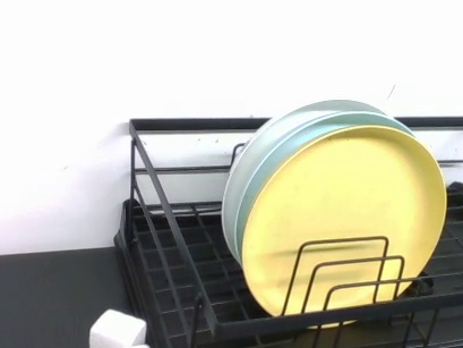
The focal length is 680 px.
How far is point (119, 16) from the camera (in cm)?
62.3
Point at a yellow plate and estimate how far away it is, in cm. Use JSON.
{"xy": [343, 211], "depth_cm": 62.4}
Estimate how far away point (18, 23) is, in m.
0.597
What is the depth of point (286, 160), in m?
0.569
